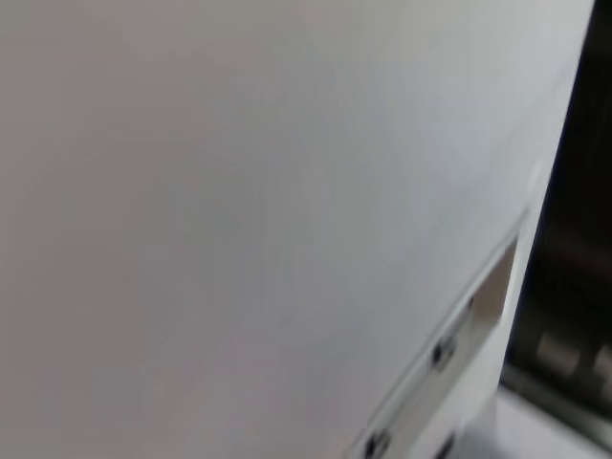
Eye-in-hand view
The range from the camera to the spot at (192, 180) is 525 mm.
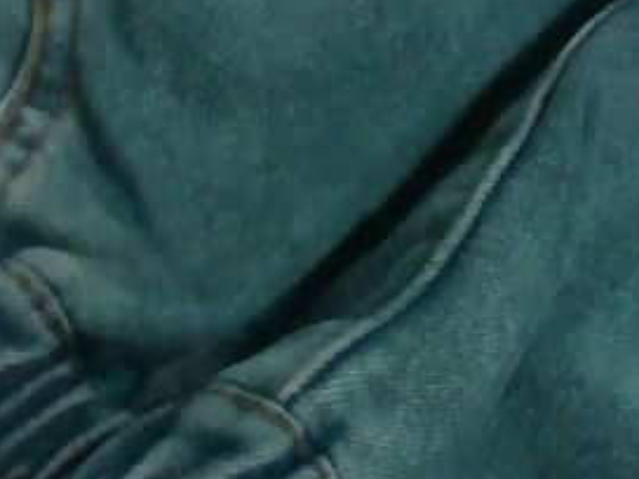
The range from the camera to the spot at (132, 322) is 211 mm.
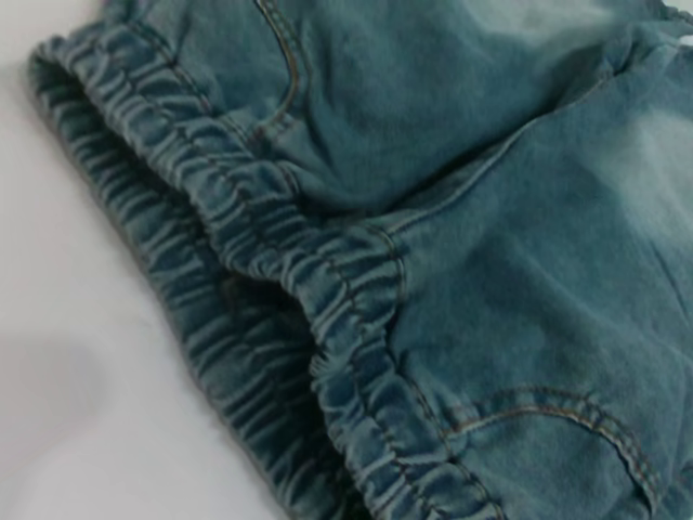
The range from the camera to the spot at (495, 387) is 231 mm.
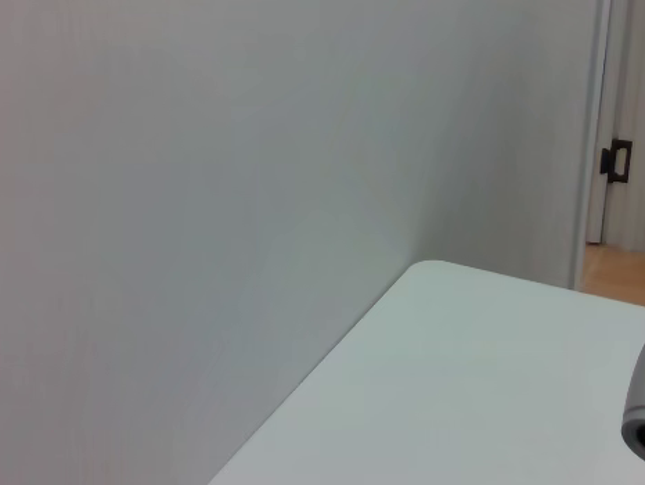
The range from the camera to the spot at (559, 481) is 587 mm.
